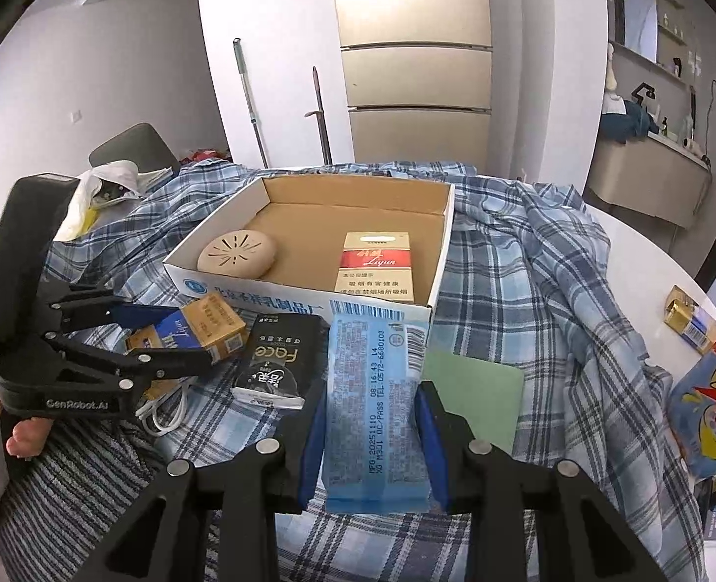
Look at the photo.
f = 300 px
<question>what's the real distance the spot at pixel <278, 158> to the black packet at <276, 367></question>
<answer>Roughly 70.8 inches in a straight line.</answer>
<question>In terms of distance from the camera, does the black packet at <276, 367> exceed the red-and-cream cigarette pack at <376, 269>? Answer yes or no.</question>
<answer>no</answer>
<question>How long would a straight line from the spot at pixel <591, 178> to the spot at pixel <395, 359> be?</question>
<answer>They're about 60.0 inches apart.</answer>
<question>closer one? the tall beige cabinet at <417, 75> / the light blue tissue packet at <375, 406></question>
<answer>It's the light blue tissue packet.</answer>
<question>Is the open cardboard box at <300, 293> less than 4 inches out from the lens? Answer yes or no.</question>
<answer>no</answer>
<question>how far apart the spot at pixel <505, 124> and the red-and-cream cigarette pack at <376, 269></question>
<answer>Around 61.9 inches, point to point.</answer>
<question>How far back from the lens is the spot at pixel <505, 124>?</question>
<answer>The spot at pixel <505, 124> sits about 50.8 inches away.</answer>
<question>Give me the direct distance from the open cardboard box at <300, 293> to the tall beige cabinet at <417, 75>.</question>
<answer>Close to 40.0 inches.</answer>
